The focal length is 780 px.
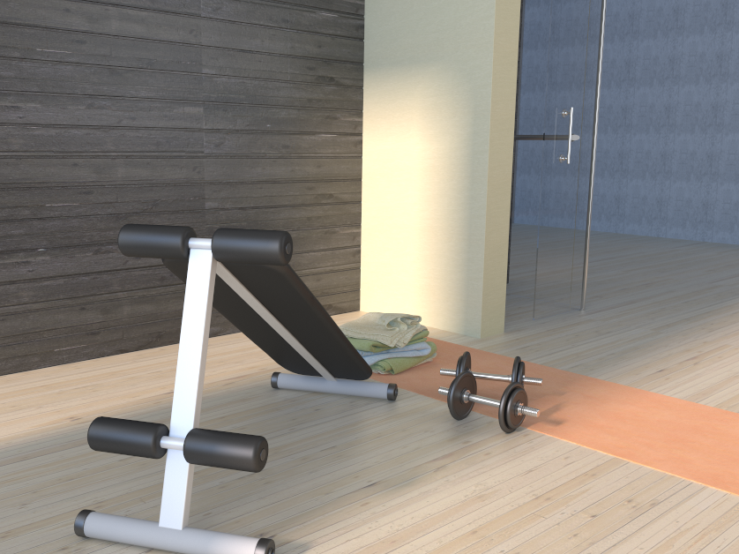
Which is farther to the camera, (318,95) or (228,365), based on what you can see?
(318,95)

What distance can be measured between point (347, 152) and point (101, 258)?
1532 millimetres

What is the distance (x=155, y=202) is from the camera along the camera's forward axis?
3.56 meters

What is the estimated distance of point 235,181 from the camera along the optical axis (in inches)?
151

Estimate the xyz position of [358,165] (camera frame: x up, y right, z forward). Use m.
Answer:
(0.63, -0.06, 4.41)

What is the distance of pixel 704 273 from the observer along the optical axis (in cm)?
621

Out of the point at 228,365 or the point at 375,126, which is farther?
the point at 375,126

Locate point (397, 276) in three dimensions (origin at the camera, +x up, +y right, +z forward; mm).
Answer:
(2, 153, 4321)

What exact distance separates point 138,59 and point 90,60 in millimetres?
220

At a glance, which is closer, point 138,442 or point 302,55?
point 138,442

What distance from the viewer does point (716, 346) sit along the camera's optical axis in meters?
3.88

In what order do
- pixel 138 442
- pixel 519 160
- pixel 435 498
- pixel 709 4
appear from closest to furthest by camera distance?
pixel 138 442 < pixel 435 498 < pixel 519 160 < pixel 709 4

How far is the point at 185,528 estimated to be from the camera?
1.80 meters

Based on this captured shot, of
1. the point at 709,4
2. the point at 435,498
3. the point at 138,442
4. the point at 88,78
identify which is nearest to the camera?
the point at 138,442

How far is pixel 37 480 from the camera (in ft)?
7.20

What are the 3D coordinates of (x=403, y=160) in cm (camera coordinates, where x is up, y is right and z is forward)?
(62, 18, 420)

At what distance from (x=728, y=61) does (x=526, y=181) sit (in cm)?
440

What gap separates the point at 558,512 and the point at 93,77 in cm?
252

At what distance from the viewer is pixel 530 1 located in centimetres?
474

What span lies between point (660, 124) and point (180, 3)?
21.2 feet

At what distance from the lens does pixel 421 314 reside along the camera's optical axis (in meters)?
4.22

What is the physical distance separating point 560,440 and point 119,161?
2.18 metres

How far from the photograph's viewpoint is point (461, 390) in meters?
2.74
